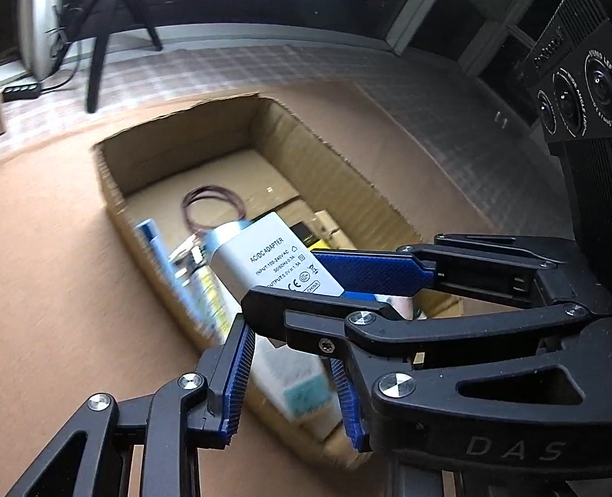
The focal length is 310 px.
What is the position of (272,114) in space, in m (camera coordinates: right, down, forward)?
(-0.031, -0.125, 0.269)

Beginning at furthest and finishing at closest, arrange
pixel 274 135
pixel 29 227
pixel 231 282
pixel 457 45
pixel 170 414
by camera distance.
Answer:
1. pixel 457 45
2. pixel 274 135
3. pixel 29 227
4. pixel 231 282
5. pixel 170 414

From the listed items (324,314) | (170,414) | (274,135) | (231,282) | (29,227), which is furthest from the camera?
(274,135)

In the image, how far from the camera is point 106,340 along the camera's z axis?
0.551ft

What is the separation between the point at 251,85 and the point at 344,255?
0.353 meters

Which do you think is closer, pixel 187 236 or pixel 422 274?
pixel 422 274

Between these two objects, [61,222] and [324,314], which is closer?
[324,314]

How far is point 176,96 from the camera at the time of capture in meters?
0.318

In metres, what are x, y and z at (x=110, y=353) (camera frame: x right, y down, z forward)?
(-0.127, 0.070, 0.165)

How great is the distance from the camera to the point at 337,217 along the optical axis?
10.83 inches

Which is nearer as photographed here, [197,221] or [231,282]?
[231,282]

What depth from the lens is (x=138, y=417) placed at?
6.3cm

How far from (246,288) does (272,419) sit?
0.092m

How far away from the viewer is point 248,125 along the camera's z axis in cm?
28.2

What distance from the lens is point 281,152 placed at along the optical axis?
284 mm

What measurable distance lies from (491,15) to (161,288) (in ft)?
5.068

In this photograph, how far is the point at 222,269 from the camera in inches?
4.60

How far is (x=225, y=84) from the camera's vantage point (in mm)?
365

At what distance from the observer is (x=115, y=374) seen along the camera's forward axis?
0.160m

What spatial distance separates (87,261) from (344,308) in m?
0.200

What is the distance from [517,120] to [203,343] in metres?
1.550

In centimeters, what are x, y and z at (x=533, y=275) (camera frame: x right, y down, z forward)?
(8.9, 1.1, 9.6)

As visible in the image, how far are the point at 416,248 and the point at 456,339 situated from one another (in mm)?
69
